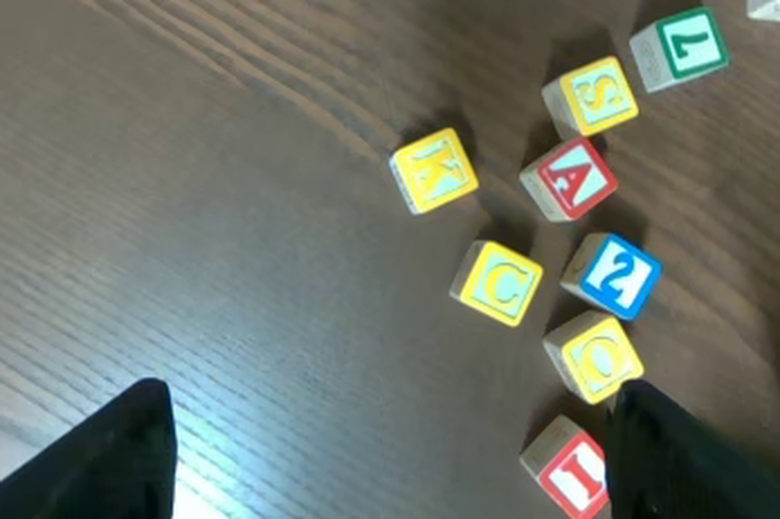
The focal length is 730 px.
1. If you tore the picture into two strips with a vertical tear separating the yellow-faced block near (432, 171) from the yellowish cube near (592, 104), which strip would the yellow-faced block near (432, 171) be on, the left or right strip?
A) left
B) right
A) left
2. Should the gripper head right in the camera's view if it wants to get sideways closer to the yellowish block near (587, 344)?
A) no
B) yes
B) yes
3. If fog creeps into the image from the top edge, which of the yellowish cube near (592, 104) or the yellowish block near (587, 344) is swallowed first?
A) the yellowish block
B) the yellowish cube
B) the yellowish cube
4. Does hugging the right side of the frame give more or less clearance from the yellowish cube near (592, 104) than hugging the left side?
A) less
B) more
A) less
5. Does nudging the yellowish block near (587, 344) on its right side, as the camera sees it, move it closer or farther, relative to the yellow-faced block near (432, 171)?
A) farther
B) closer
B) closer
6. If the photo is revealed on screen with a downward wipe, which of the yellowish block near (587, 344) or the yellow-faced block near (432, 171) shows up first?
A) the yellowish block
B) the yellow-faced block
B) the yellow-faced block
